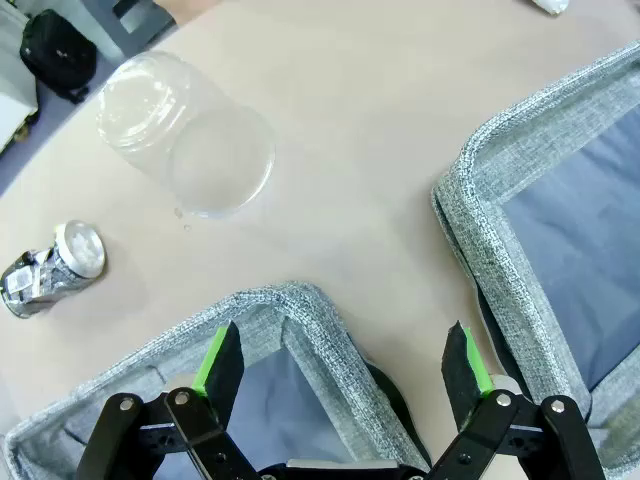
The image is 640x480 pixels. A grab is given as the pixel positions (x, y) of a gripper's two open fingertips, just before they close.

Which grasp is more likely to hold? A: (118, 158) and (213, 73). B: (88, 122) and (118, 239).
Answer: A

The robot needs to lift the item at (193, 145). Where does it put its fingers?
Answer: [[120, 173], [203, 57]]

